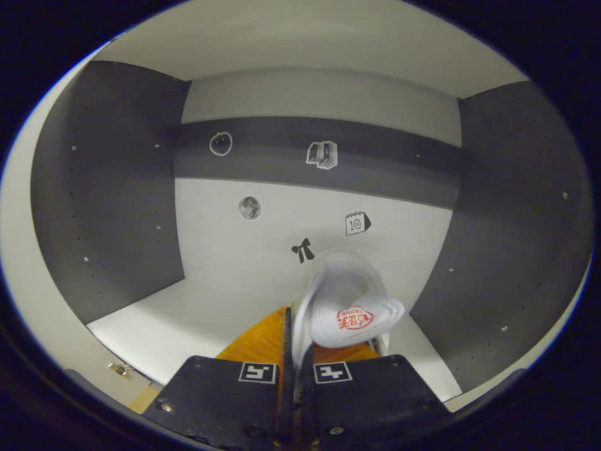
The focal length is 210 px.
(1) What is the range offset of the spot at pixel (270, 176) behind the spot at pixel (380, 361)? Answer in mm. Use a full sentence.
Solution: The spot at pixel (270, 176) is farther from the camera than the spot at pixel (380, 361) by 202 mm.
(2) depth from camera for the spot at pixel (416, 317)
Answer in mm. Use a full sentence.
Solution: Looking through the camera, the spot at pixel (416, 317) is about 262 mm away.
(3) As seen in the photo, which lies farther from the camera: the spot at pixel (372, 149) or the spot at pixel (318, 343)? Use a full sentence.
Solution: Ranking the spot at pixel (372, 149) and the spot at pixel (318, 343) by depth, the farther comes out as the spot at pixel (372, 149).
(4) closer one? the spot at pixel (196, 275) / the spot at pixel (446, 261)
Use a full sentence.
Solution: Of the spot at pixel (196, 275) and the spot at pixel (446, 261), nearest the camera position is the spot at pixel (446, 261).
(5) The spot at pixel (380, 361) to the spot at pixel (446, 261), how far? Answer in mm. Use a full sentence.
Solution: The direct distance between the spot at pixel (380, 361) and the spot at pixel (446, 261) works out to 243 mm.
